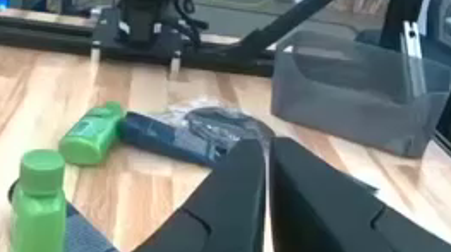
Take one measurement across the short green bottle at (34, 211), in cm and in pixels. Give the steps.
Physical size ~ 2.8 cm
Opposite edges: (13, 210), (66, 214)
Apparent size = sqrt((66 - 13)**2 + (214 - 210)**2) = 53 px
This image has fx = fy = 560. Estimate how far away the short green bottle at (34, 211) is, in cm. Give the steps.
Depth = focal length * physical size / apparent size = 560 * 2.8 / 53 = 29.6 cm
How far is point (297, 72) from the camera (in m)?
0.624
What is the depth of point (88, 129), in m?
0.495
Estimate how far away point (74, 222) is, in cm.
38.2
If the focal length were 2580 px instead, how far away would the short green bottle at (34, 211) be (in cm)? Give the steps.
Depth = focal length * physical size / apparent size = 2580 * 2.8 / 53 = 136.3 cm
